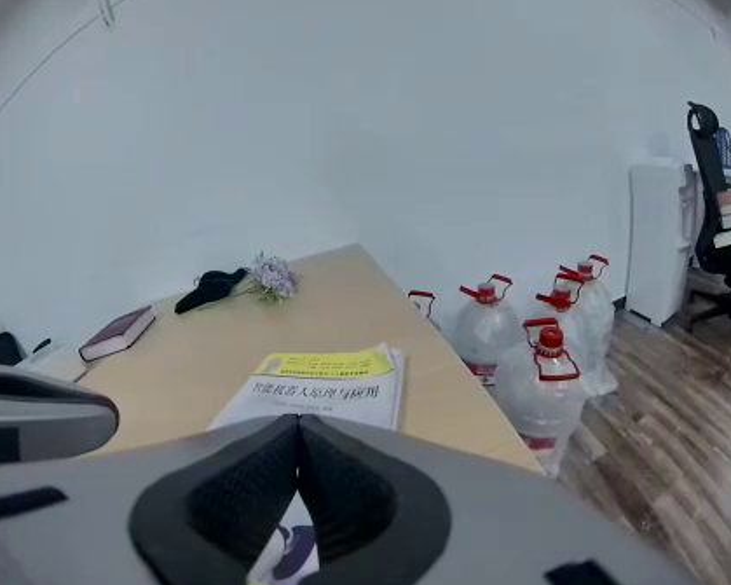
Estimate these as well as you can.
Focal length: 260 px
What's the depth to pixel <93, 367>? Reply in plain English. By my estimate, pixel <93, 367> is 41.2 cm from the camera.
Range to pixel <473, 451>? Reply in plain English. Looking through the camera, pixel <473, 451> is about 19.4 cm away.
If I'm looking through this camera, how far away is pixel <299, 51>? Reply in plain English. The depth at pixel <299, 51> is 73.2 cm.
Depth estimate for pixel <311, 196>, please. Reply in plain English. The distance from the camera to pixel <311, 196> is 91.3 cm.
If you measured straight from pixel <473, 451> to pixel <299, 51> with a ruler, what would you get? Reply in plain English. Measured in 3D, the distance from pixel <473, 451> to pixel <299, 51> is 116.8 cm.
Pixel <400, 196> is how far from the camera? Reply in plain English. Along the camera's viewing axis, pixel <400, 196> is 97.3 cm out.
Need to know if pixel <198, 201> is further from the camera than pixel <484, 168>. no
